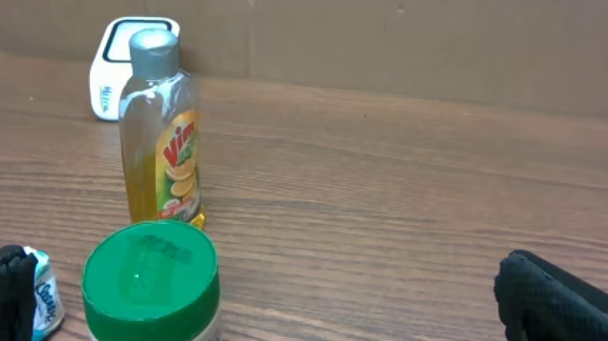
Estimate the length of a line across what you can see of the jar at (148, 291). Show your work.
True span ≈ 6.0 cm
Edge pixels: (83, 291), (219, 291)
Span in the image = 219 − 83 = 136 px
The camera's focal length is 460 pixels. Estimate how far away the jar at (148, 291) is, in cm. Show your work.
Depth = focal length × true span / span in the image = 460 × 6.0 / 136 = 20.3 cm
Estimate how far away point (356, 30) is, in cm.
60.0
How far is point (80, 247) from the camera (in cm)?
35.0
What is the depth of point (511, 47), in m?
0.570
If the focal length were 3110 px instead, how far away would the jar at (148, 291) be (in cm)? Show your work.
Depth = focal length × true span / span in the image = 3110 × 6.0 / 136 = 137.2 cm
